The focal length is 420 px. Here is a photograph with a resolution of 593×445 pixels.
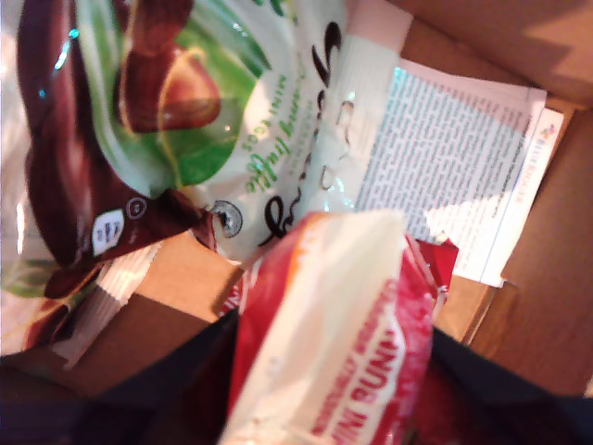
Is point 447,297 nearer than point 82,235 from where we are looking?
No

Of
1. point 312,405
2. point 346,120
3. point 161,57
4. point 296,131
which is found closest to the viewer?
point 312,405

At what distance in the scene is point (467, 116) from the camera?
17.1 centimetres

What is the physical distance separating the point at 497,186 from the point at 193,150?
0.410ft

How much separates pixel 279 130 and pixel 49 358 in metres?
0.129

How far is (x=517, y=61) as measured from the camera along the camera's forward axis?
16.1 centimetres

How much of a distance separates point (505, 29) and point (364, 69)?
50mm

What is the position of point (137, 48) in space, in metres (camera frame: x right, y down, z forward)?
(-0.039, -0.043, 0.100)

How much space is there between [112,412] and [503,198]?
6.51 inches

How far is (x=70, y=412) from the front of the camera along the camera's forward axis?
0.057 meters

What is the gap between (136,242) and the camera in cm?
13.2

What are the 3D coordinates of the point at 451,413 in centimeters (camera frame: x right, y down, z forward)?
(3.2, 4.0, 9.0)

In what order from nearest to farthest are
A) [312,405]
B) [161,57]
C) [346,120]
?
[312,405], [161,57], [346,120]

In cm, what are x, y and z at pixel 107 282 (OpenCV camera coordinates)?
(-7.6, 2.1, 16.4)

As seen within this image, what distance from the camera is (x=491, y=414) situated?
7.5 cm

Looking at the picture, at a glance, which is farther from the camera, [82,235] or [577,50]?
[577,50]

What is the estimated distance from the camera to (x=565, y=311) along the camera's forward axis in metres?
0.140

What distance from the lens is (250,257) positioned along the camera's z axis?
15.6 centimetres

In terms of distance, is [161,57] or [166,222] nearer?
[161,57]

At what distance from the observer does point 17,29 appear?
0.084m

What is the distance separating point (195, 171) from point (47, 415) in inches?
3.36

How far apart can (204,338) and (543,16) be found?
138mm

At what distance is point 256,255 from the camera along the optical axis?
15.5 centimetres
